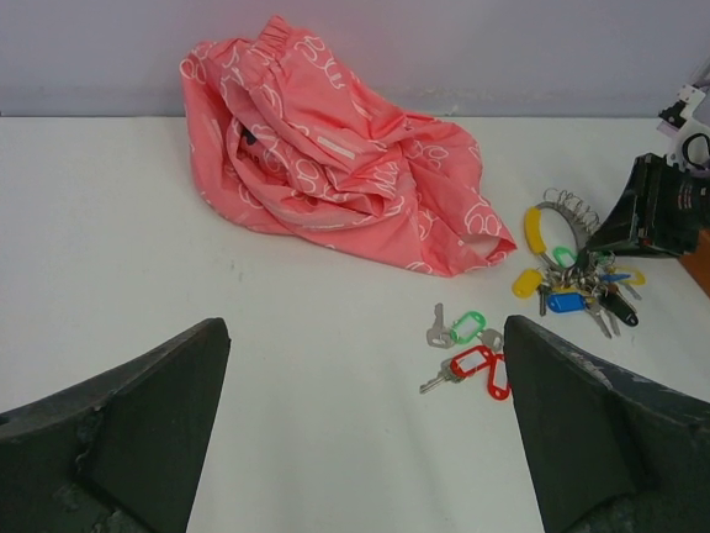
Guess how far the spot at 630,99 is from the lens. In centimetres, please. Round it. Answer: 80 centimetres from the camera.
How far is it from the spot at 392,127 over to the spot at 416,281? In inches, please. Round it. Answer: Around 7 inches.
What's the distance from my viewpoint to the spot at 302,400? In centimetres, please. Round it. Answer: Depth: 41 centimetres.
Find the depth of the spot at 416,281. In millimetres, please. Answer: Close to 505 millimetres.
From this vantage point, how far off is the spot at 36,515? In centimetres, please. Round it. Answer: It's about 7 centimetres away.
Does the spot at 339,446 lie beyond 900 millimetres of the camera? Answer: no
